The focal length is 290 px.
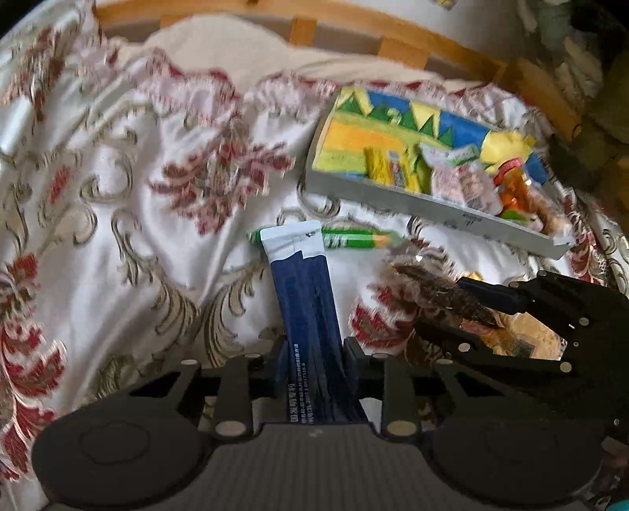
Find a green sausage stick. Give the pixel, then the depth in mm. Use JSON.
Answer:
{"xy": [354, 239], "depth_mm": 259}

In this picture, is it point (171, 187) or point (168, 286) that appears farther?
point (171, 187)

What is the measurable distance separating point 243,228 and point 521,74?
0.799m

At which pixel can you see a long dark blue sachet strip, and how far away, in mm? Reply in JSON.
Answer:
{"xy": [307, 298], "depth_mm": 162}

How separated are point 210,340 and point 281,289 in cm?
5.7

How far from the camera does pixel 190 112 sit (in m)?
0.317

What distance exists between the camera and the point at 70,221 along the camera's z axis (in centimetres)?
15.7

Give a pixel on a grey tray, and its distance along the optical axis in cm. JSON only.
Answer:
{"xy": [393, 198], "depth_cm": 28.8}

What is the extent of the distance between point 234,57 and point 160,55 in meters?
0.127

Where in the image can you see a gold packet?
(530, 337)

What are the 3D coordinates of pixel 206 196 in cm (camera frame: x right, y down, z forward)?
(-10.2, -7.1, 25.0)

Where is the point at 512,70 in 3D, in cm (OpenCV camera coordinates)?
(49.3, -51.2, 47.7)

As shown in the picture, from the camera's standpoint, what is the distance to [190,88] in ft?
1.011

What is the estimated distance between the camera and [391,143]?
37.6 cm

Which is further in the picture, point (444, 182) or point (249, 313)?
point (444, 182)

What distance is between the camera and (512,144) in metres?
0.391

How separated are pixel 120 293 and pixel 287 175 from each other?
208mm

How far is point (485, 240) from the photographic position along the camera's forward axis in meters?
0.290

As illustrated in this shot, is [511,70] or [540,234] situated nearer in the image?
[540,234]

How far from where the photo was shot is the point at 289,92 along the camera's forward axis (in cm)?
37.4

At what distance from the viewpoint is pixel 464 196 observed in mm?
322
